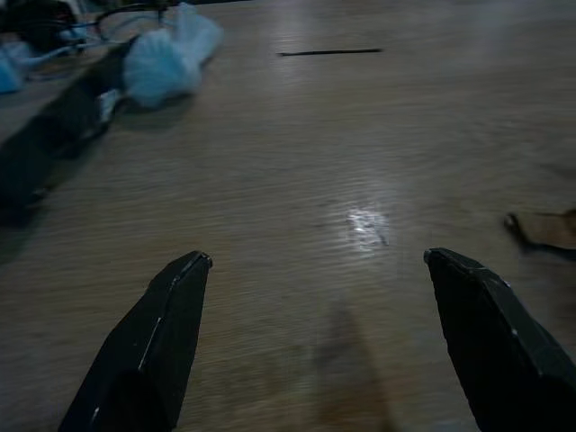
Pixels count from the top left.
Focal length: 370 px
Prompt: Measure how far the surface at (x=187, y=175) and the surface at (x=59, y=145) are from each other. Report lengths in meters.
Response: About 0.077 meters.

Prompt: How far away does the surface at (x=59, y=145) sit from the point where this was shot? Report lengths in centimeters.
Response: About 20.9 centimeters.

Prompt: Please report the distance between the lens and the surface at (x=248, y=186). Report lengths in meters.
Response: About 0.196 meters.

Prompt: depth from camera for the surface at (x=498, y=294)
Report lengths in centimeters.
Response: About 7.8 centimeters.

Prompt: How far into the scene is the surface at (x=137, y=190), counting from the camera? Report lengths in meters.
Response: About 0.196 meters.

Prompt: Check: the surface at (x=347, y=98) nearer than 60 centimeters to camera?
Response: Yes.

